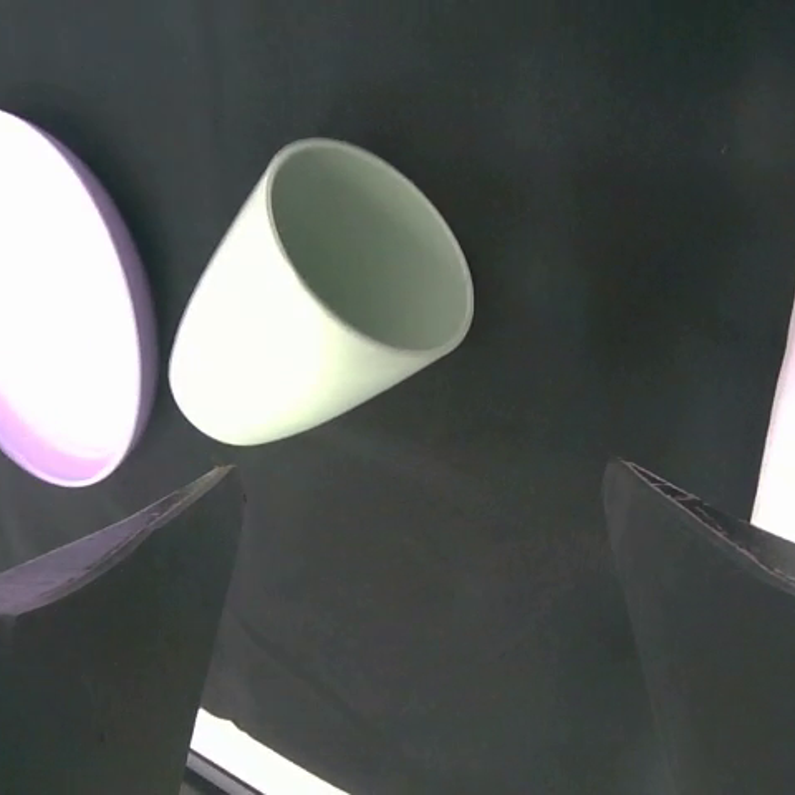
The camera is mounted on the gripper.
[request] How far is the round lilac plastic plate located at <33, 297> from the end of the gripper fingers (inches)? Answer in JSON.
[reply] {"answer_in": 12.6}
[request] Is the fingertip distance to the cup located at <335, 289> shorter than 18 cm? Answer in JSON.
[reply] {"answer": true}
